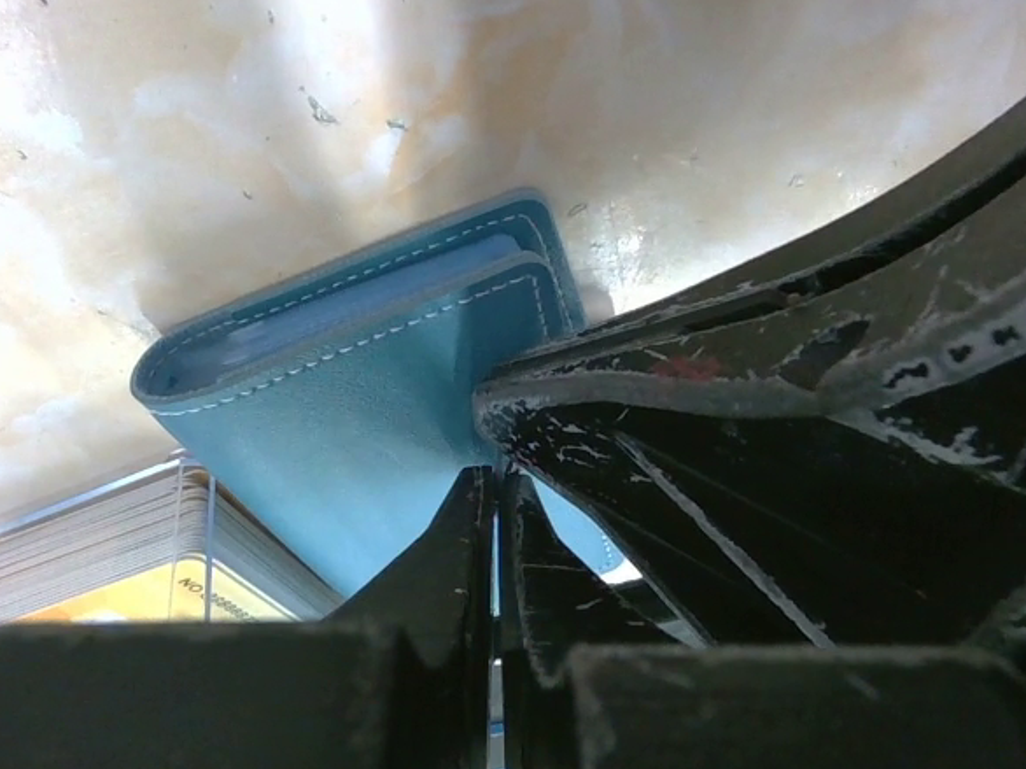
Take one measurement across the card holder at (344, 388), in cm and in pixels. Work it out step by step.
Physical size ≈ 7.9 cm
Edge pixels: (231, 491), (541, 199)
Apparent size = √((541 − 231)² + (491 − 199)²) = 426 px
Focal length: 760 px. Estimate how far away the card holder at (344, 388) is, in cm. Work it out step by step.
Distance = focal length × physical size ÷ apparent size = 760 × 7.9 ÷ 426 = 14.1 cm
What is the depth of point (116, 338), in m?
0.134
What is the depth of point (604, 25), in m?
0.110
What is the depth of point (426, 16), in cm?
10.4
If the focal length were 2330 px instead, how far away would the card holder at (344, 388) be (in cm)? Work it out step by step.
Distance = focal length × physical size ÷ apparent size = 2330 × 7.9 ÷ 426 = 43.2 cm
